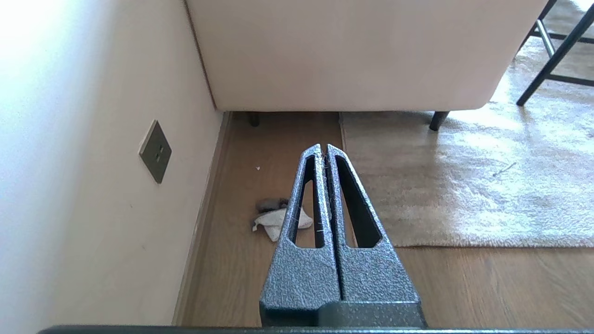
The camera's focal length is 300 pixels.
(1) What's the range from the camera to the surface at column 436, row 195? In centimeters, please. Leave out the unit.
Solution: 91.4
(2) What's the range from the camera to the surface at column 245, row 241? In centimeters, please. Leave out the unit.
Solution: 83.4
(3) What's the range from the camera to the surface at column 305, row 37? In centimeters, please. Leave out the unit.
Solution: 75.6
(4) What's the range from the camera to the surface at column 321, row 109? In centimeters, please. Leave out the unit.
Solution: 93.7
